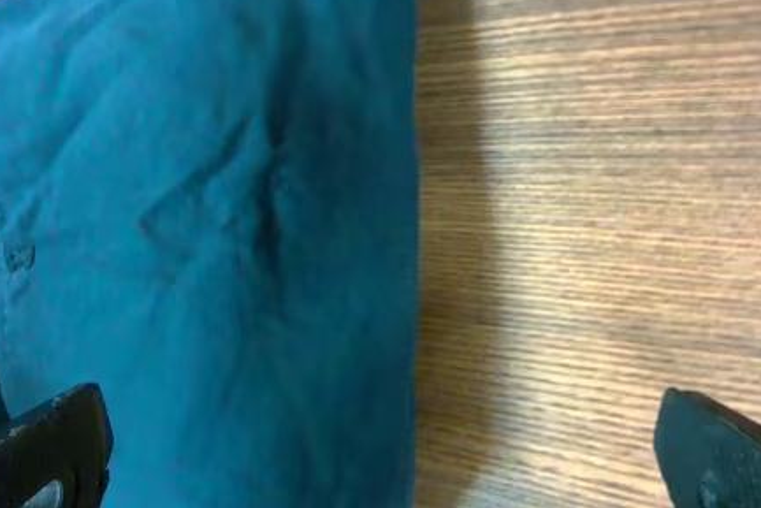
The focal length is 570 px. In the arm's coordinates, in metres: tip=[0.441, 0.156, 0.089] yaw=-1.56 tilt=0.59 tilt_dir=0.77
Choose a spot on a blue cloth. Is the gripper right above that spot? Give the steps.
Blue cloth: pixel (231, 166)
Going straight down, the gripper lands at: (522, 310)
Gap right in the image: about -0.076 m
Gap up in the image: about 0.046 m
Image right, in the arm's axes = (cos(yaw), sin(yaw)) = (cos(-1.56), sin(-1.56)) = (0.011, -1.000)
Image up, in the arm's axes = (-sin(yaw), cos(yaw)) = (1.000, 0.011)
Move = gap right * image right + gap up * image up = -0.076 * (0.011, -1.000) + 0.046 * (1.000, 0.011) = (0.045, 0.077) m
Goal = tip + move = (0.441, 0.156) + (0.045, 0.077) = (0.486, 0.233) m
Length of the move = sqrt(0.045^2 + 0.077^2) = 0.089 m
Lined up (within 0.02 m)? 0.089 >= 0.02, so no
